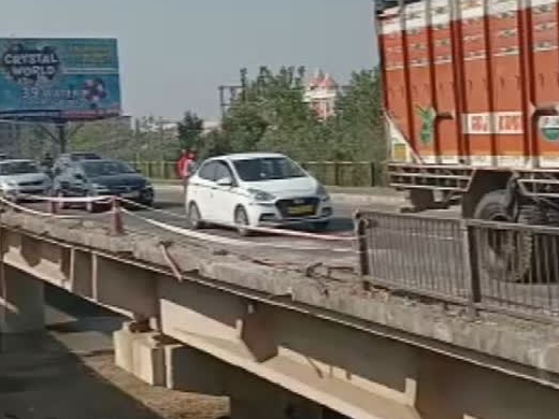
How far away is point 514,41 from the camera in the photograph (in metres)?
10.4

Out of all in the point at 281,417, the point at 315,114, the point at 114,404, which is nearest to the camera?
the point at 281,417

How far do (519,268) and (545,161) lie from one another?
2.56m

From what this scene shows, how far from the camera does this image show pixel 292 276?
1134 cm

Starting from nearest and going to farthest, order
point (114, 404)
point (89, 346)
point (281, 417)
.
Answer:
1. point (281, 417)
2. point (114, 404)
3. point (89, 346)

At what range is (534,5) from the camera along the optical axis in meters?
10.1

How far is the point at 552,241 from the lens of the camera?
7.80 m

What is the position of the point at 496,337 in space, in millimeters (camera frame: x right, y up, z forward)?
(1464, -868, 7807)

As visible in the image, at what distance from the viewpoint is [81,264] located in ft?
68.4

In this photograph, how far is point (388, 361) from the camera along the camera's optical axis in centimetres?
1037

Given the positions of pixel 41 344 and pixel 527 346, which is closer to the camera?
pixel 527 346

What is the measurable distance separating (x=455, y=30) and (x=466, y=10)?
0.27 metres

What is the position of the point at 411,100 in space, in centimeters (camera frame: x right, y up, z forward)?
(141, 117, 1236)

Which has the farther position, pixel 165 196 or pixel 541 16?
pixel 165 196

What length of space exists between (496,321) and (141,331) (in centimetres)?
1072

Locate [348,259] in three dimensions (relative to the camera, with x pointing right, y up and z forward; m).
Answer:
(0.75, -0.54, 12.56)

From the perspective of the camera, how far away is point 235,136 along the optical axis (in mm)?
64368

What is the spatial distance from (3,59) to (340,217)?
37998 mm

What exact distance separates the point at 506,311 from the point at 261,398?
1108cm

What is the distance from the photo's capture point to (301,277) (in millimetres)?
11149

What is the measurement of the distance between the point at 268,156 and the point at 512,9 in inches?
431

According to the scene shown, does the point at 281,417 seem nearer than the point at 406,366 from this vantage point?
No

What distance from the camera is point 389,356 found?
33.9ft
